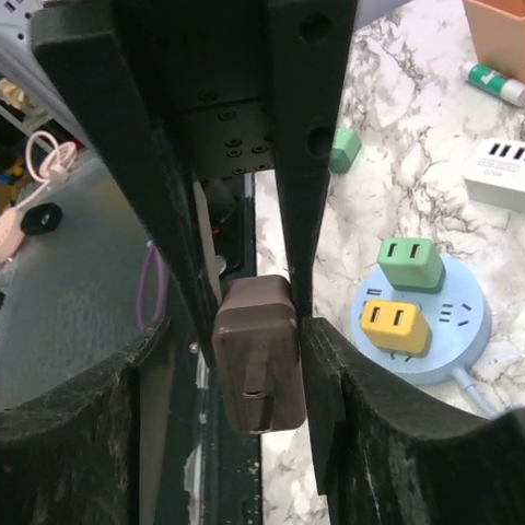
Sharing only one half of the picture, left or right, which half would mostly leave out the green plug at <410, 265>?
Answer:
Left.
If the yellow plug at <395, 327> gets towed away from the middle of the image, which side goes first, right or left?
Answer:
Right.
